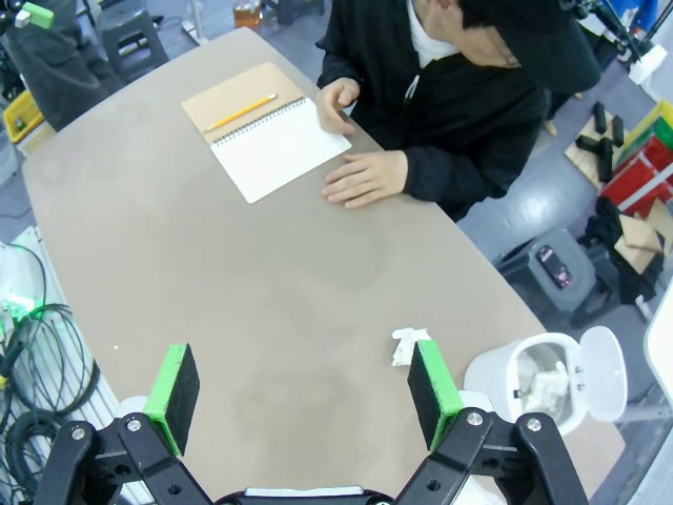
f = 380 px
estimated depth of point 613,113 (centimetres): 210.2
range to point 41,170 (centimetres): 58.4
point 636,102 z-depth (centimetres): 222.9
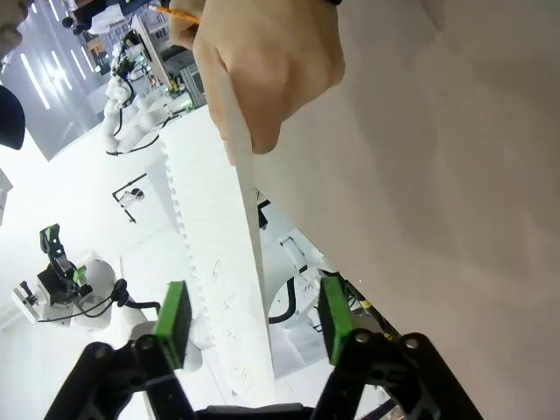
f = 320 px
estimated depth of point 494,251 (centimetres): 18.2
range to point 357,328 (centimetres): 10.3
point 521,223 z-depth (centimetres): 14.9
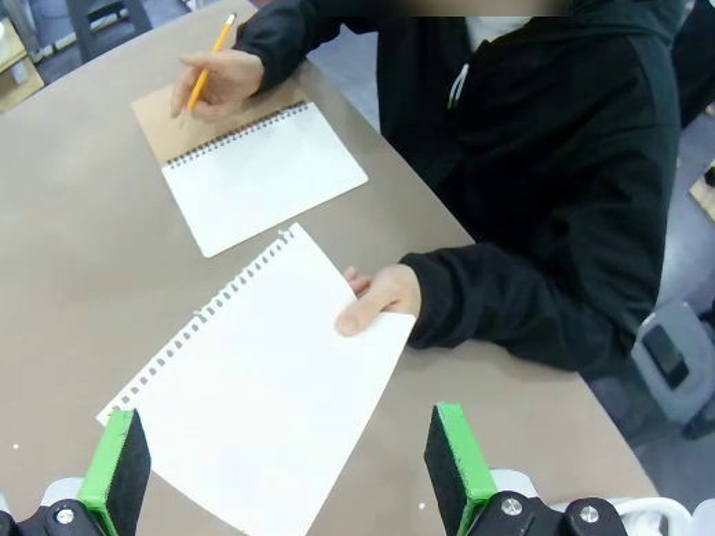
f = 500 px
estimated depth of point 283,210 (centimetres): 55.4
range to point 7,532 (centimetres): 6.9
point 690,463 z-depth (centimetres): 131.4
